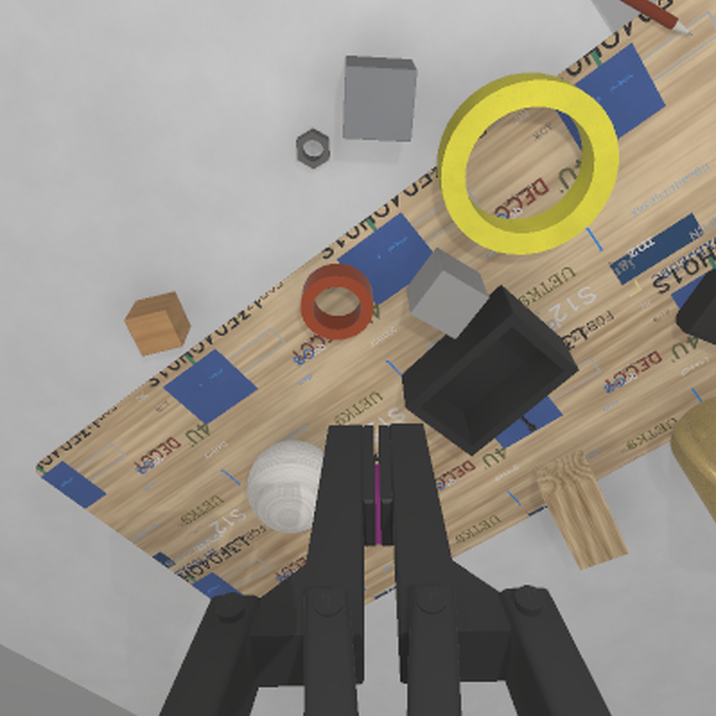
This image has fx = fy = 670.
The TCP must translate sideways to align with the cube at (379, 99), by 0.5 cm right.
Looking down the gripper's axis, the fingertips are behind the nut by 28.2 cm.
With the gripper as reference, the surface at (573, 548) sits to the right.
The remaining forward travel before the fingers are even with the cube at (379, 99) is 25.2 cm.
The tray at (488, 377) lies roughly 35.1 cm from the fingertips.
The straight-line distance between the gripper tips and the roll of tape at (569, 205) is 30.6 cm.
